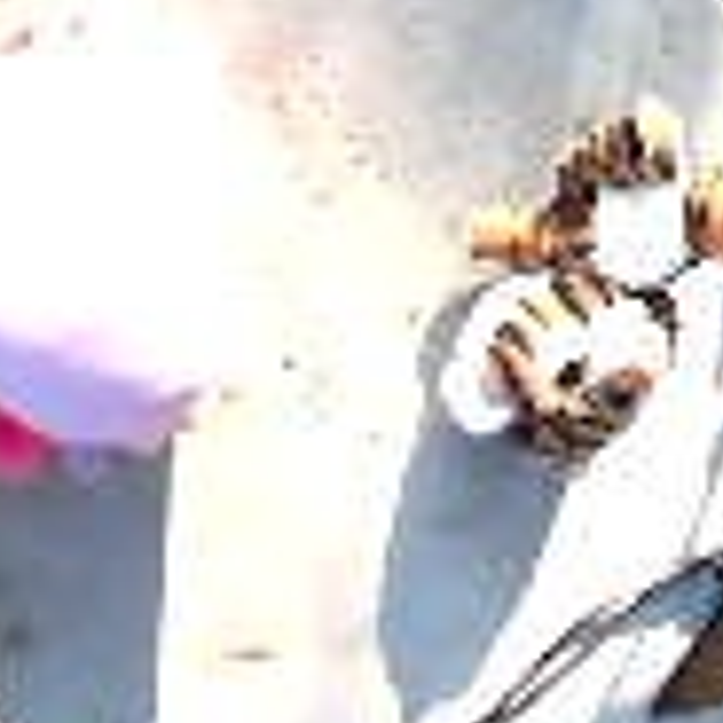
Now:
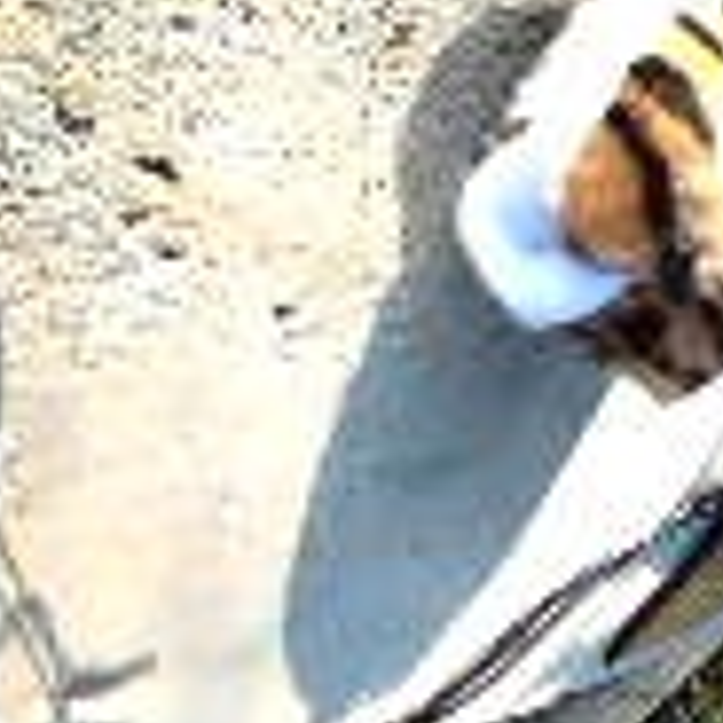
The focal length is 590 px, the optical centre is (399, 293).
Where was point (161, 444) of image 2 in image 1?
[319, 496]
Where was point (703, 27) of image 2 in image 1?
[530, 303]
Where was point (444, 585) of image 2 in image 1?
[483, 609]
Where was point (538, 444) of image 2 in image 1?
[535, 505]
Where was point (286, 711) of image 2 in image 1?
[383, 701]
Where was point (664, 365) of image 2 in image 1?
[544, 450]
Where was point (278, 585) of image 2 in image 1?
[360, 596]
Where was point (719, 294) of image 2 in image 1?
[551, 414]
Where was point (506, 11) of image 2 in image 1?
[462, 293]
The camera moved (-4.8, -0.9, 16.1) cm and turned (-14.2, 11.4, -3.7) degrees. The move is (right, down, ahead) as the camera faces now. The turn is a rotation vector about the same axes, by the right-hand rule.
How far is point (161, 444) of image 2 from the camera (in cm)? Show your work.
In image 1: (319, 496)
Lens distortion: too large to triangulate
Estimated depth ≈ 12.7 cm
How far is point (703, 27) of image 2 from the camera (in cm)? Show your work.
In image 1: (530, 303)
Lens distortion: too large to triangulate
Estimated depth ≈ 9.6 cm
